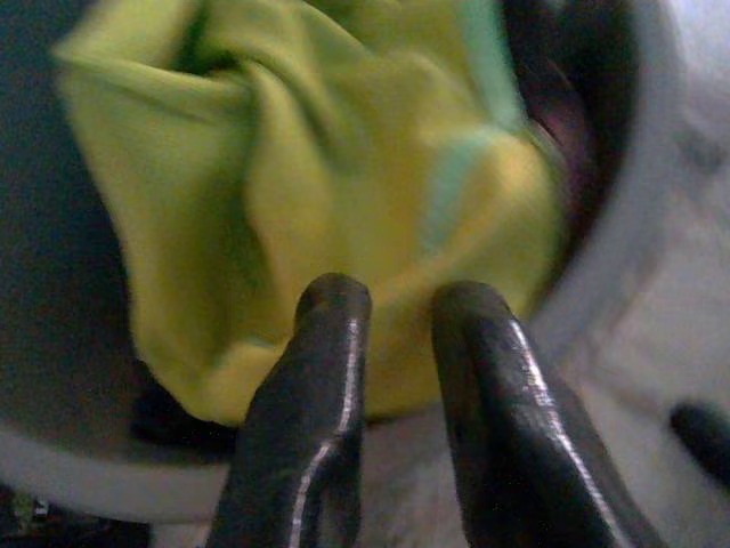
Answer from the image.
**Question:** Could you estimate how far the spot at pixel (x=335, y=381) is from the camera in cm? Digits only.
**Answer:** 6.3

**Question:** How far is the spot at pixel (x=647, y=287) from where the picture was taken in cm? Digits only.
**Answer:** 71.5

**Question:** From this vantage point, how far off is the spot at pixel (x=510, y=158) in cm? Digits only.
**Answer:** 10.5

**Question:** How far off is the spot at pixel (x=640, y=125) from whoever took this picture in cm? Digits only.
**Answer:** 14.4

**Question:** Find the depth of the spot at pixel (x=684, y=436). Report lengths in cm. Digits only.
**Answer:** 63.2

